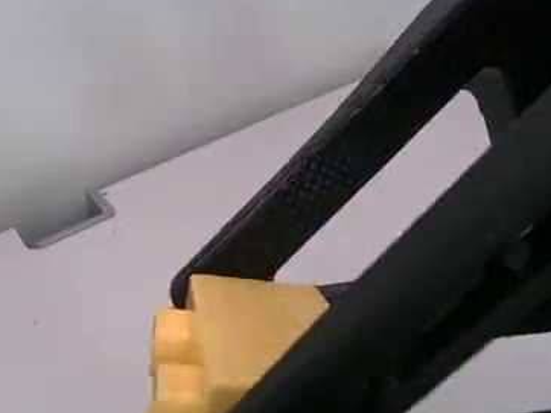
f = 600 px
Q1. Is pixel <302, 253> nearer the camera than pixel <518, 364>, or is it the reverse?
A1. pixel <518, 364>

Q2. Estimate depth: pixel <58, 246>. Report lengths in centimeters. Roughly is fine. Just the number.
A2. 39

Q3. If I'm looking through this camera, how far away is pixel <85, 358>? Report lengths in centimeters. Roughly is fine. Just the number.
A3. 33

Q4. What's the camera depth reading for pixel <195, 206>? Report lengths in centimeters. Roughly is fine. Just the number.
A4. 43

